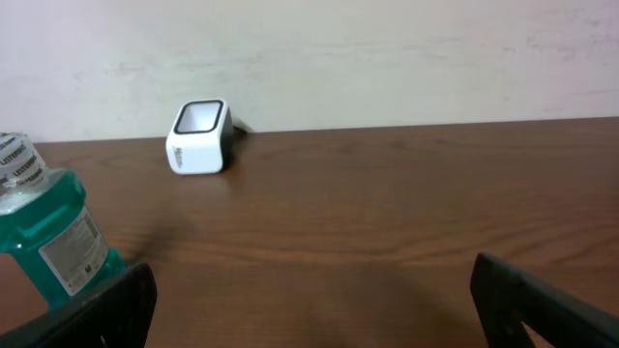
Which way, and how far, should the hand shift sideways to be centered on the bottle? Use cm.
19.9 left

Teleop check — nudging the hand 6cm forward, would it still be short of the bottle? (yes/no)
Yes.

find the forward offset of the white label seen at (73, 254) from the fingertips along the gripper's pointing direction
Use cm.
13.5

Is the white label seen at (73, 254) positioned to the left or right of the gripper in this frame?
left

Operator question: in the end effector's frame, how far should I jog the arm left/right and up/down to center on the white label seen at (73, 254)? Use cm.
19.6 left, 10.0 down

